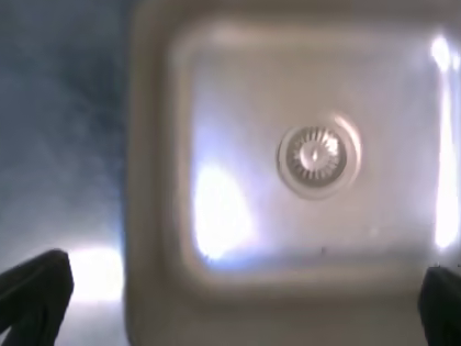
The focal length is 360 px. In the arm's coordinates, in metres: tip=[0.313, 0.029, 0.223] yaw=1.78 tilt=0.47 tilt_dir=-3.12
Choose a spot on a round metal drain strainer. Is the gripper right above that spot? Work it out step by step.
Round metal drain strainer: pixel (318, 156)
Going straight down, the gripper lands at: (224, 179)
Gap right in the picture ≈ 0.080 m
Gap up in the picture ≈ 0.021 m
Picture right, in the arm's axes = (cos(yaw), sin(yaw)) = (cos(1.78), sin(1.78)) = (-0.208, 0.978)
Picture up, in the arm's axes = (-sin(yaw), cos(yaw)) = (-0.978, -0.208)
Move = gap right * picture right + gap up * picture up = 0.080 * (-0.208, 0.978) + 0.021 * (-0.978, -0.208) = (-0.037, 0.074) m
Target = tip + move = (0.313, 0.029) + (-0.037, 0.074) = (0.276, 0.103) m
Distance to move = sqrt((-0.037)^2 + 0.074^2) = 0.083 m
Lined up (within 0.02 m)? 0.083 >= 0.02, so no
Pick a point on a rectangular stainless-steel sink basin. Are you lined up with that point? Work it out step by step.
Rectangular stainless-steel sink basin: pixel (224, 93)
Going straight down, the gripper lands at: (224, 179)
Gap right in the picture ≈ -0.002 m
Gap up in the picture ≈ 0.072 m
Picture right, in the arm's axes = (cos(yaw), sin(yaw)) = (cos(1.78), sin(1.78)) = (-0.208, 0.978)
Picture up, in the arm's axes = (-sin(yaw), cos(yaw)) = (-0.978, -0.208)
Move = gap right * picture right + gap up * picture up = -0.002 * (-0.208, 0.978) + 0.072 * (-0.978, -0.208) = (-0.070, -0.017) m
Target = tip + move = (0.313, 0.029) + (-0.070, -0.017) = (0.243, 0.012) m
Distance to move = sqrt((-0.070)^2 + (-0.017)^2) = 0.072 m
Lined up (within 0.02 m)? 0.072 >= 0.02, so no
